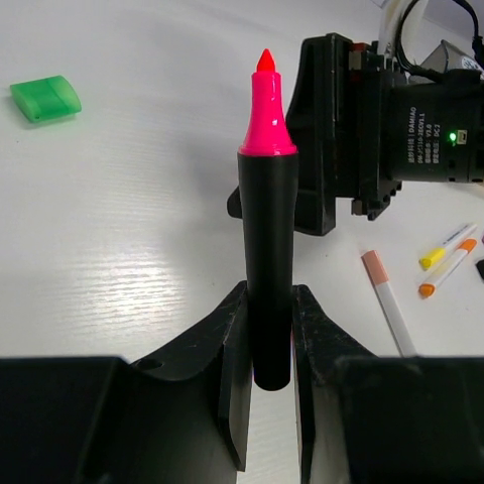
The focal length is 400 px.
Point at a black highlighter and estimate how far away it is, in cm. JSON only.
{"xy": [271, 232], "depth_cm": 10.9}
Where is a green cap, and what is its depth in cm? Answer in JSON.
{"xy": [45, 98], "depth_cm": 24.3}
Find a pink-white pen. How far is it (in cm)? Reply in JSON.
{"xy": [389, 303], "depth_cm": 33.5}
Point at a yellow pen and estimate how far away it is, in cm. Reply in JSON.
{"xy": [446, 245], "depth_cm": 41.2}
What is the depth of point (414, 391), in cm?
3.3
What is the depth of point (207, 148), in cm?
30.8
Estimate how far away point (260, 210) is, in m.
0.107
